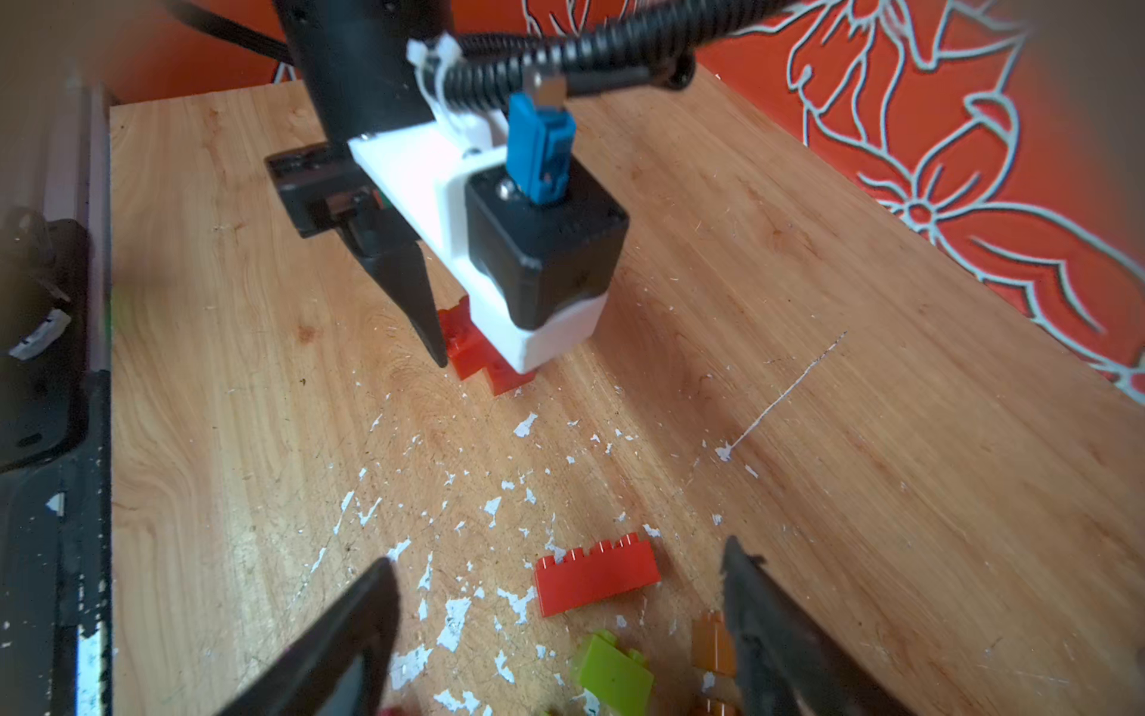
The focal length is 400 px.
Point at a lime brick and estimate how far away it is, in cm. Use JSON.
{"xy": [614, 670], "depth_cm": 18.7}
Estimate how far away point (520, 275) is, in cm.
9.7
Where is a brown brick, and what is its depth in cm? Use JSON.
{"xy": [713, 644], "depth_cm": 20.3}
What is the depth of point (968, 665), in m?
0.232
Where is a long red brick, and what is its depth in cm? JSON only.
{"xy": [594, 574], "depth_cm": 20.8}
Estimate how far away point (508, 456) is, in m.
0.266
